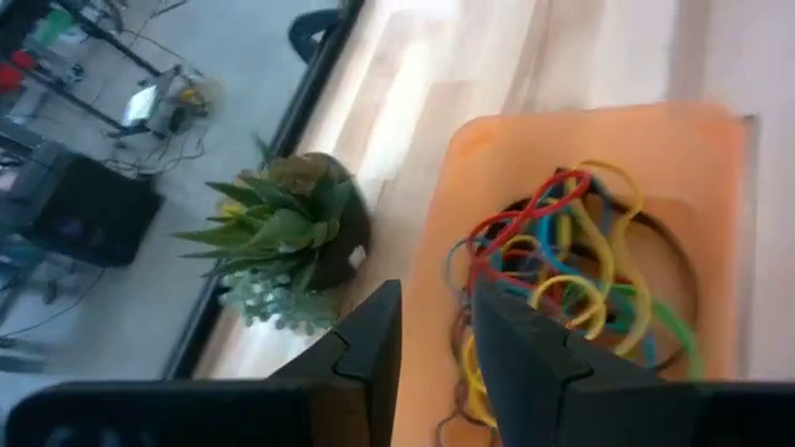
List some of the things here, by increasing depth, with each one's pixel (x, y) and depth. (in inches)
- yellow rubber band: [596, 298], 6.8 in
- orange plastic tray: [687, 160], 7.1 in
- red rubber band: [529, 211], 7.7 in
- potted succulent plant: [287, 234], 8.7 in

